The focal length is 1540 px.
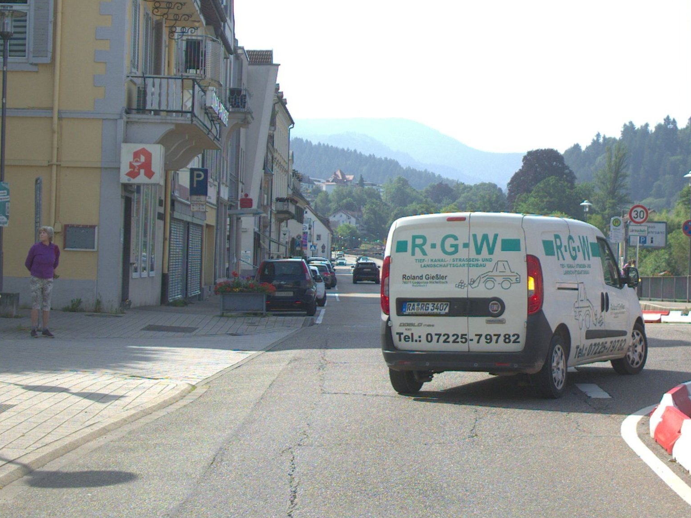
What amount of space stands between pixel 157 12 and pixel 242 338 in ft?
37.9

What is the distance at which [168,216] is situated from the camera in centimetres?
3795

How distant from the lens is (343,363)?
20.0m

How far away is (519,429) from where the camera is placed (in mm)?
12644

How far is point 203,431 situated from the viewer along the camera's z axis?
12.7 meters

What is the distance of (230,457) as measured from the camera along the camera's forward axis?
11.1 m

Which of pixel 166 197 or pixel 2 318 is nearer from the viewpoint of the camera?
pixel 2 318

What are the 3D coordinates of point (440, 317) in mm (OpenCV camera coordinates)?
(918, 563, 14892)

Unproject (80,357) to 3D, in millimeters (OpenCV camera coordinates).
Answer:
(-3516, 1297, 20440)

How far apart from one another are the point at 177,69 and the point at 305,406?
22.4 m

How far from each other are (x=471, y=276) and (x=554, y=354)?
110cm

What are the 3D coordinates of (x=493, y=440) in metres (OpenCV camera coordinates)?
(1.17, 1.43, 12.13)

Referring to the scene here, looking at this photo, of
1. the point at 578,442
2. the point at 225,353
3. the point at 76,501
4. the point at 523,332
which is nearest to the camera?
the point at 76,501

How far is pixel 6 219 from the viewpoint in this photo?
31.7 m

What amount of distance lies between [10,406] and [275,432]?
2.79m

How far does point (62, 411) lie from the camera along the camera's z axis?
1364cm

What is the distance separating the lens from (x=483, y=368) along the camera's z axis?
47.8ft

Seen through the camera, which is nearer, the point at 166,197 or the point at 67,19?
the point at 67,19

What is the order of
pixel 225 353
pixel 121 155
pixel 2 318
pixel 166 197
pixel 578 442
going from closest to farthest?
pixel 578 442, pixel 225 353, pixel 2 318, pixel 121 155, pixel 166 197

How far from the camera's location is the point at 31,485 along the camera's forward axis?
9.86 metres

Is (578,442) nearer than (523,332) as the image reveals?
Yes

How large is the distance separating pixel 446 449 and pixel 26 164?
2179 centimetres

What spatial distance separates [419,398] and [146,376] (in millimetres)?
4355
